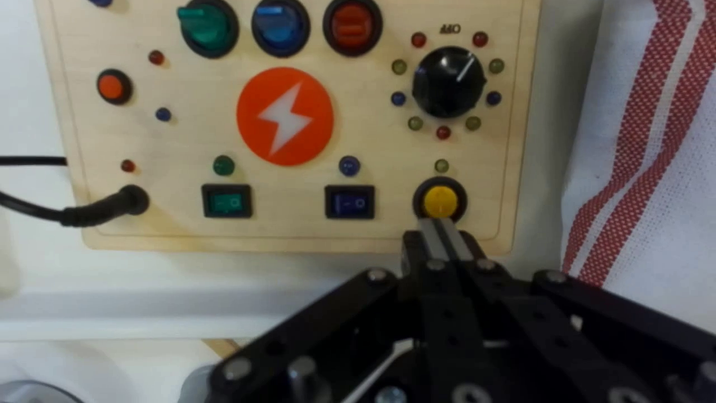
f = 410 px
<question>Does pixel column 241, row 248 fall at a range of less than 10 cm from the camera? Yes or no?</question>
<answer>No.</answer>
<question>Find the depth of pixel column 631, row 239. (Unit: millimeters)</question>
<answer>Roughly 151 mm.</answer>
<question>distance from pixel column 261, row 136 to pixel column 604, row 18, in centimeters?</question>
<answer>Roughly 14 cm.</answer>
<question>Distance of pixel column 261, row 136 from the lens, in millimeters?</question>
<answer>Roughly 169 mm.</answer>
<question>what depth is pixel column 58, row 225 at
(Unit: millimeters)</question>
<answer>Roughly 216 mm.</answer>
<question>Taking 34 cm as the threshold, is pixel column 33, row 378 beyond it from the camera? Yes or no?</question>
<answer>No.</answer>
